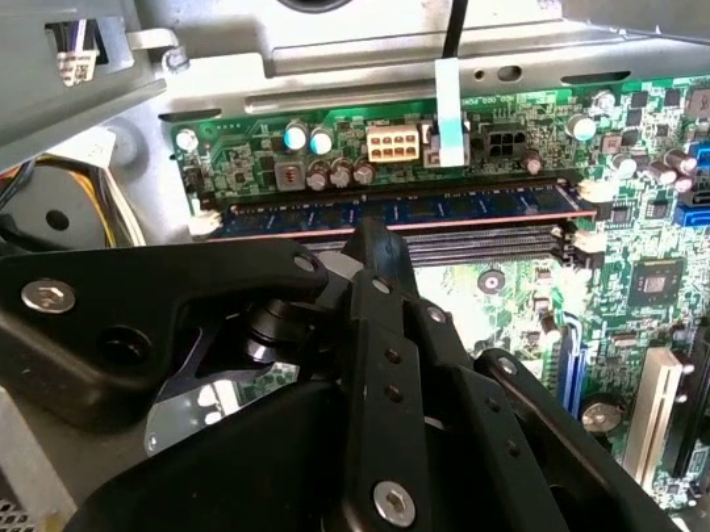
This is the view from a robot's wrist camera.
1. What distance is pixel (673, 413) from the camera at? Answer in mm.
Roughly 254 millimeters.
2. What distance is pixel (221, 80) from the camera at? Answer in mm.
Roughly 196 millimeters.
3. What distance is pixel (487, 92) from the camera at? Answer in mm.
Roughly 199 millimeters.
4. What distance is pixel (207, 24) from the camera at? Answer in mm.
Roughly 195 millimeters.
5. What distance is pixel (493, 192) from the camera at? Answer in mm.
Roughly 197 millimeters.
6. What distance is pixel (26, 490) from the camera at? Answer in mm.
Roughly 64 millimeters.
